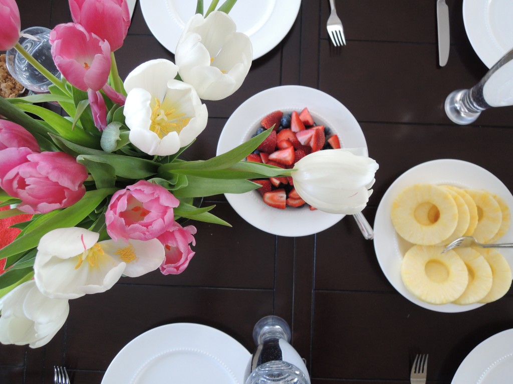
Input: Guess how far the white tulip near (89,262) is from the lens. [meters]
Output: 0.454 m
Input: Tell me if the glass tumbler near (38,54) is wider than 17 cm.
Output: no
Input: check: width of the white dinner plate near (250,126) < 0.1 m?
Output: no
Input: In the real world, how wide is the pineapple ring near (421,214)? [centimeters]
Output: 8.9 cm
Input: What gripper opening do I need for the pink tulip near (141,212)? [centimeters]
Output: 6.3 cm
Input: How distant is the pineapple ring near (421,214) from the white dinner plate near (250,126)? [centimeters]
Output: 29.3 cm
